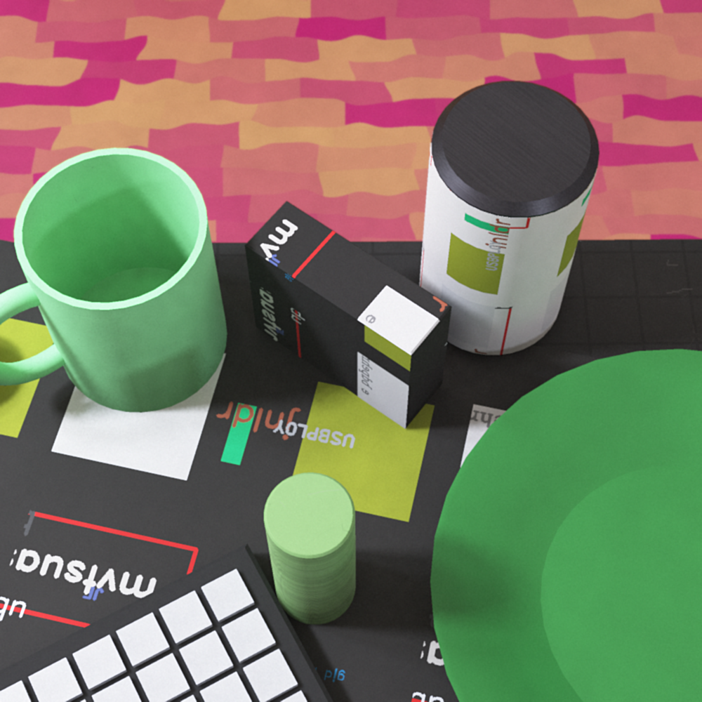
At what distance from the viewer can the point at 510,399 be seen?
1.986ft

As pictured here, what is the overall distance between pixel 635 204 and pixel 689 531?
36.76 inches

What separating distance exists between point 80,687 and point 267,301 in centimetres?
18.1

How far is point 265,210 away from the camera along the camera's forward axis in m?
1.457

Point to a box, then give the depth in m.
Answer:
[347,313], 0.545 m

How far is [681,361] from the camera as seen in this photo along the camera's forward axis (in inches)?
23.16

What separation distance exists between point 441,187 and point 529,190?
0.115 feet

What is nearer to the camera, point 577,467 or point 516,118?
point 516,118

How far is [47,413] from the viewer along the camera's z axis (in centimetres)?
60.3

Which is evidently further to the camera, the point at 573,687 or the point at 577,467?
the point at 577,467

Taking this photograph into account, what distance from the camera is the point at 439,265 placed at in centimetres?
56.8

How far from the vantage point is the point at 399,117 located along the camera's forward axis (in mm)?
1516

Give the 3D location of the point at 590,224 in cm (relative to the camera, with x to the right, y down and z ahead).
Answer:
(25.8, -13.6, 144.7)

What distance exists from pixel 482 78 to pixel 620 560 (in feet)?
3.465

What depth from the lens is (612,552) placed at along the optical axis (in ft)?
1.861

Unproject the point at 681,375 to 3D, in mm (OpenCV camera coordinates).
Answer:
(145, 11, 588)

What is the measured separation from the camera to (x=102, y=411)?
60.3cm

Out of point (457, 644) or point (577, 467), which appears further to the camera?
point (577, 467)
